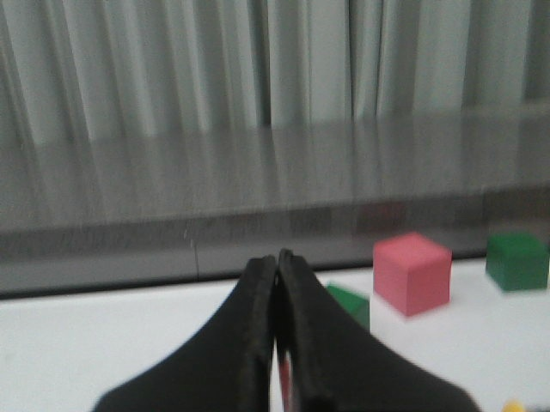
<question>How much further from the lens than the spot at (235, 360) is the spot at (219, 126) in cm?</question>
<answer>approx. 112.3 centimeters</answer>
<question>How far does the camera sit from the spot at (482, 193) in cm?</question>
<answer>approx. 53.6 centimeters</answer>
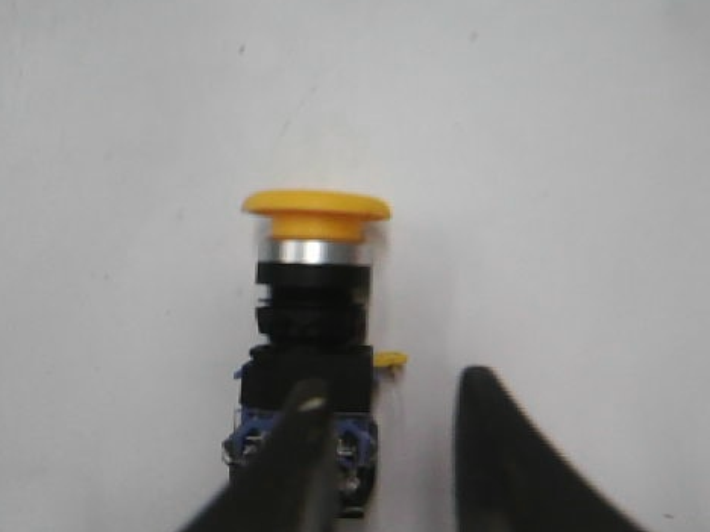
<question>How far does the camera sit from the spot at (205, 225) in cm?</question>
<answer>approx. 20.9 centimeters</answer>
